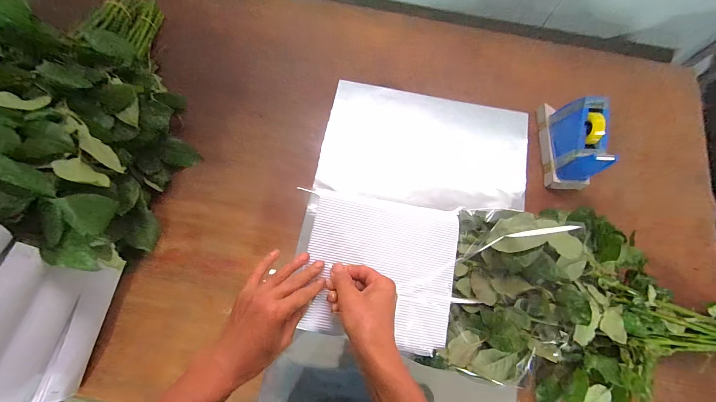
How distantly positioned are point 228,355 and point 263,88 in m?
0.532

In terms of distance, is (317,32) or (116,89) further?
(317,32)

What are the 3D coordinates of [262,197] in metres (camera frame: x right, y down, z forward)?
(-0.192, -0.008, 0.608)

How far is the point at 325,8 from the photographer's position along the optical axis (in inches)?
29.10

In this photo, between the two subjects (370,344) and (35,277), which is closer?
(370,344)

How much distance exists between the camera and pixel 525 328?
42.2cm

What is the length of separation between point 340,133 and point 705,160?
731 millimetres

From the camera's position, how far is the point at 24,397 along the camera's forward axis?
1.321ft

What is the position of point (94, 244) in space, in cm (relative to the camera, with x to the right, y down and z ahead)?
(-35.1, 5.8, 40.3)

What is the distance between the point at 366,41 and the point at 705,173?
0.738 metres

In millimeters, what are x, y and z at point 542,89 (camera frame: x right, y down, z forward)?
(410, -249, 675)

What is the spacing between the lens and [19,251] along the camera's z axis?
1.213ft

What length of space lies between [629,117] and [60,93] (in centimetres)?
105.3

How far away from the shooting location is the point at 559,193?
1.975 feet

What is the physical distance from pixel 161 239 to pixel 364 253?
1.312 ft

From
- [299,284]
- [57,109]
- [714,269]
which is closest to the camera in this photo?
[299,284]

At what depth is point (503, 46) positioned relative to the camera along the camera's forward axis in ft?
2.285

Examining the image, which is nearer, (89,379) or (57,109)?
(57,109)

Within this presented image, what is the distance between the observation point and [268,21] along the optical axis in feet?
2.287

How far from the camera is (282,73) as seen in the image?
2.195 feet

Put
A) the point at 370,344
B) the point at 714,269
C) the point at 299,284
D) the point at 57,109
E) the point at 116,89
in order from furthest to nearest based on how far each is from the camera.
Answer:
the point at 714,269
the point at 116,89
the point at 57,109
the point at 299,284
the point at 370,344

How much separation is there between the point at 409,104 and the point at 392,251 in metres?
0.355

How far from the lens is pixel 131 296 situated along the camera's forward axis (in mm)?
526
